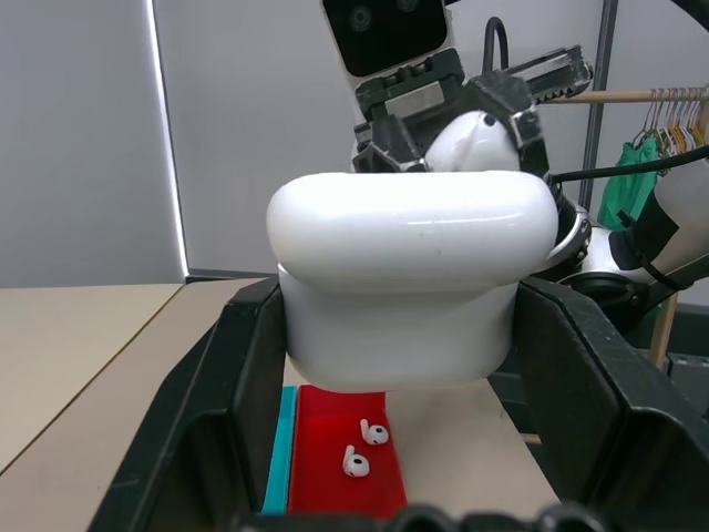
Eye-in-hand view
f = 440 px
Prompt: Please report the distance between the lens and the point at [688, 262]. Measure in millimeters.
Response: Looks like 293 mm.

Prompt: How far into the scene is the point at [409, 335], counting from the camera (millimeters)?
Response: Looks like 91 mm.

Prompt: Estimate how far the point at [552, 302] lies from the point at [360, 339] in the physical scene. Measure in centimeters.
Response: Roughly 3.8 cm in a straight line.

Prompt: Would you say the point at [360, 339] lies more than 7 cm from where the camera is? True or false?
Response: true

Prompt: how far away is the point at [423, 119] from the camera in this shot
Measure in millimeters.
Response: I'd say 171 mm.

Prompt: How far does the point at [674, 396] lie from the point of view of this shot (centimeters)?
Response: Around 6.0 cm.

